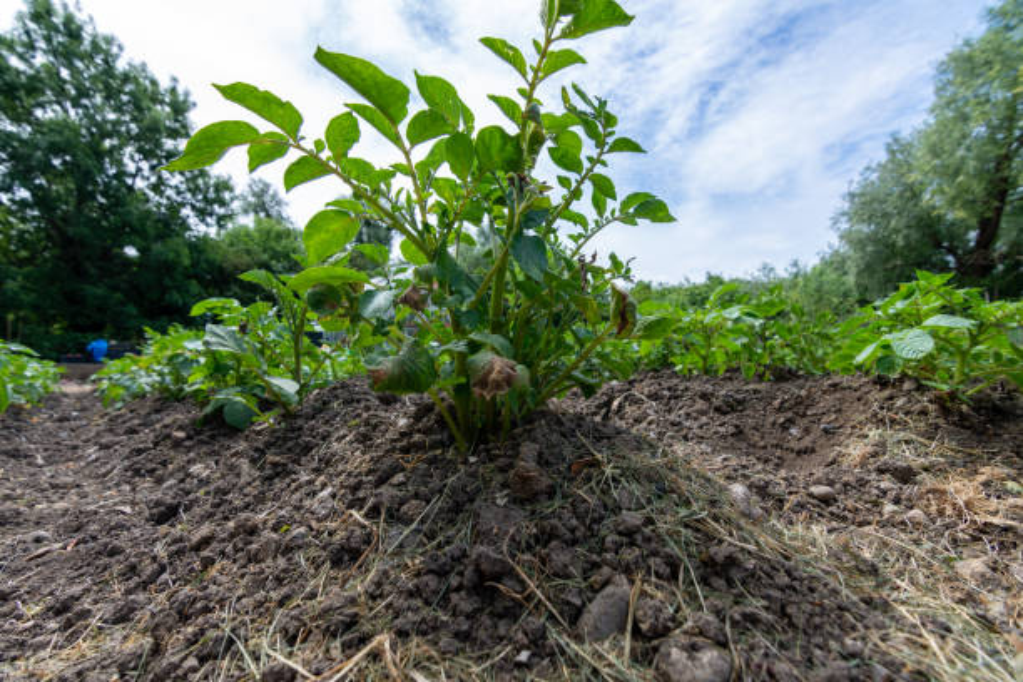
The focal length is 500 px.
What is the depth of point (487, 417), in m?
0.48
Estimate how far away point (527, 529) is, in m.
0.38
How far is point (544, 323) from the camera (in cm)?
49.2
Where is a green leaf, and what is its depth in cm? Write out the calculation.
Location: (368, 82)
Edges: (318, 47), (407, 109)
Size in pixels = sqrt((407 - 318)**2 + (109 - 47)**2) = 108 px
Real size ~ 8.1 cm
Distance from the camera = focal length * real size / size in pixels = 500 * 8.1 / 108 = 37.5 cm
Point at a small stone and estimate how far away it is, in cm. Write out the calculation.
Location: (605, 612)
Edges: (587, 641), (627, 580)
Size in pixels = sqrt((627 - 587)**2 + (641 - 580)**2) = 73 px
Real size ~ 4.6 cm
Distance from the camera = focal length * real size / size in pixels = 500 * 4.6 / 73 = 31.5 cm
